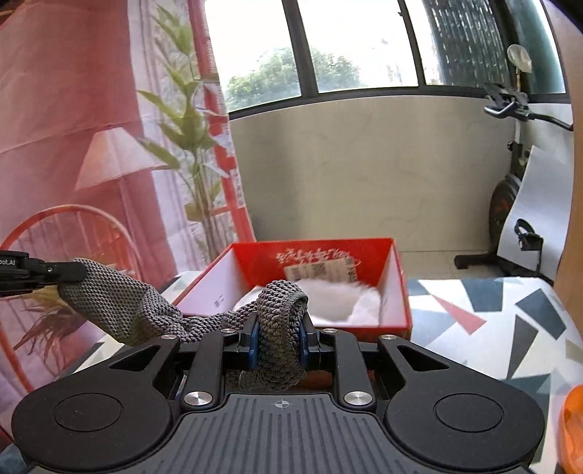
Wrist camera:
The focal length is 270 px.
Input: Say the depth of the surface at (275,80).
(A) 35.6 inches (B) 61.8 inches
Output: B
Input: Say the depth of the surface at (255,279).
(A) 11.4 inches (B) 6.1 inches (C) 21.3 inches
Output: C
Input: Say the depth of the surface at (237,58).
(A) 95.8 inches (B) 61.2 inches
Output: B
